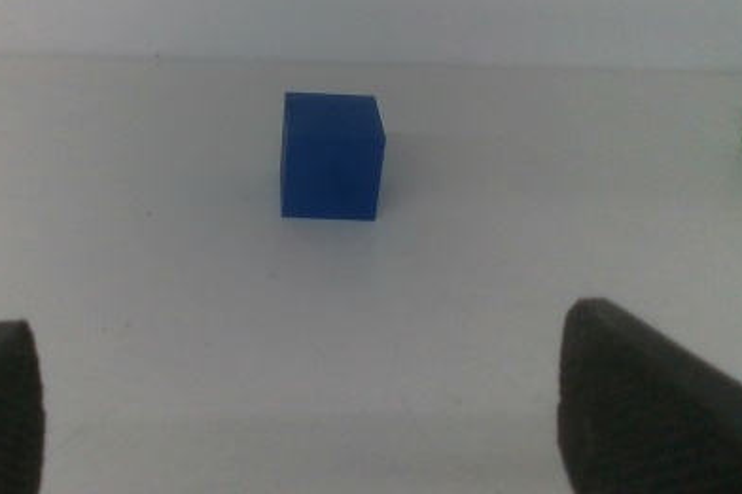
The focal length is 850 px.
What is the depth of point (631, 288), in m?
0.42
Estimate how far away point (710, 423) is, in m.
0.08
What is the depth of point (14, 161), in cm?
51.0
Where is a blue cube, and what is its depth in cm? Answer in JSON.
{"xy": [334, 154], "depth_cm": 43.9}
